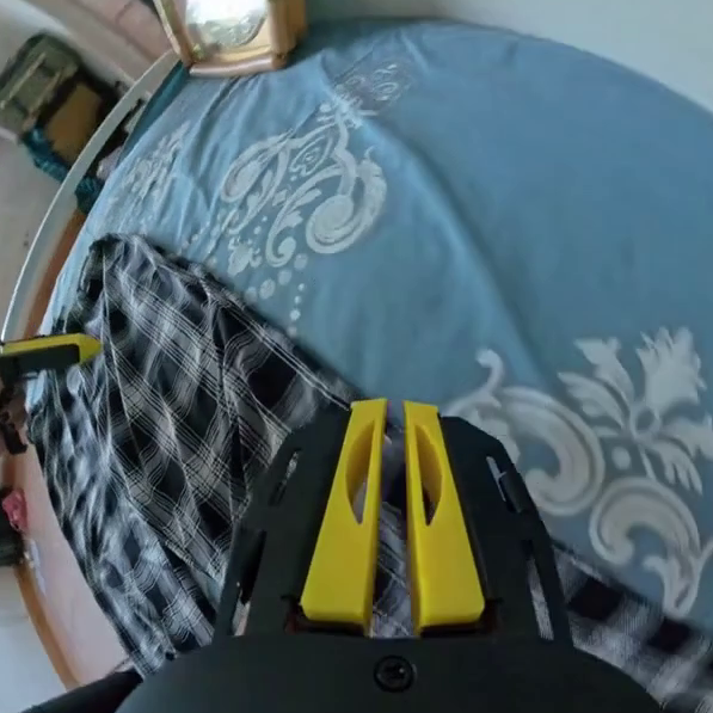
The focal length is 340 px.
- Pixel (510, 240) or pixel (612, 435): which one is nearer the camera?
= pixel (612, 435)
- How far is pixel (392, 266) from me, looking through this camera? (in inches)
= 8.8
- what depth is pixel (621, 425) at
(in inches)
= 5.6
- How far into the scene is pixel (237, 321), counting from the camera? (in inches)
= 10.3
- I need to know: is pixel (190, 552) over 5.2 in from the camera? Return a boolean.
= True
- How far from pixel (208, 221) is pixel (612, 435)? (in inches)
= 15.2
